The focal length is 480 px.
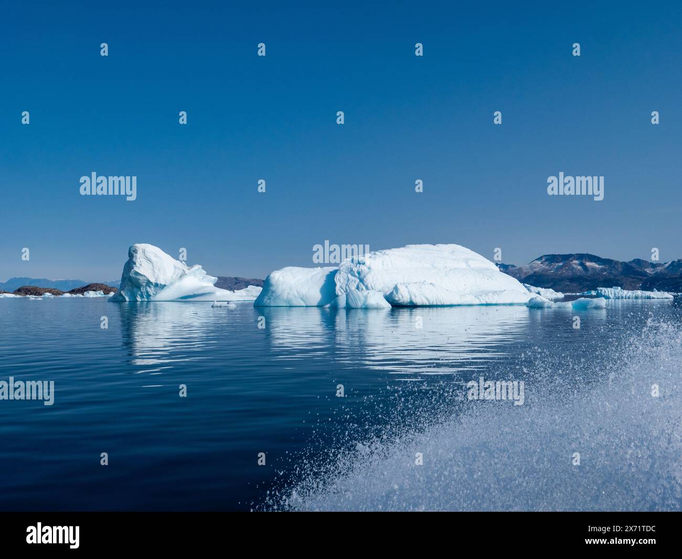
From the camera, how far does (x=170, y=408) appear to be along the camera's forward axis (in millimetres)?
8758

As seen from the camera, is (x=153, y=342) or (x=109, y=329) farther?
(x=109, y=329)

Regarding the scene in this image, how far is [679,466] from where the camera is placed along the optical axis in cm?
539

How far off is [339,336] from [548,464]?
17173mm

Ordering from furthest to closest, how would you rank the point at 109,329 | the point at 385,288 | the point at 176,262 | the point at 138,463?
the point at 176,262 → the point at 385,288 → the point at 109,329 → the point at 138,463

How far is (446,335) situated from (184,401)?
621 inches

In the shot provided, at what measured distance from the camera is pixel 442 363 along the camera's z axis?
14195mm

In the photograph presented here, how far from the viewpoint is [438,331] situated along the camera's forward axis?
24797 millimetres

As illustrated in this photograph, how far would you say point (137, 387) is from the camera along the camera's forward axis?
1073 cm

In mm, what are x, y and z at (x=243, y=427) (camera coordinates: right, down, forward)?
(-1519, 2296, 7508)

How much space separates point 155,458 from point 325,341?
1430 cm

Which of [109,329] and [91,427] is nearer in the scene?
[91,427]

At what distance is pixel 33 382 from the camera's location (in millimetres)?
11266

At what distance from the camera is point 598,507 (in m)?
4.66

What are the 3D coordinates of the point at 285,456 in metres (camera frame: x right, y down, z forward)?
(-0.72, 2.28, 6.23)

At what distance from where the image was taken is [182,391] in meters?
10.1

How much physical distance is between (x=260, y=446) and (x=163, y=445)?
1.34 meters

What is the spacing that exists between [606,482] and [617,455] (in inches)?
32.6

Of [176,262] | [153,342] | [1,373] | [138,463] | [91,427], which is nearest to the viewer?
[138,463]

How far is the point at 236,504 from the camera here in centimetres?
486

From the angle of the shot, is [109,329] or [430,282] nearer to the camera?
[109,329]

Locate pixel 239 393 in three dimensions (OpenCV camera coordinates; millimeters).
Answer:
(-2112, 2368, 10062)

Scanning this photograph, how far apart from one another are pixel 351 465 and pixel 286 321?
90.1 ft
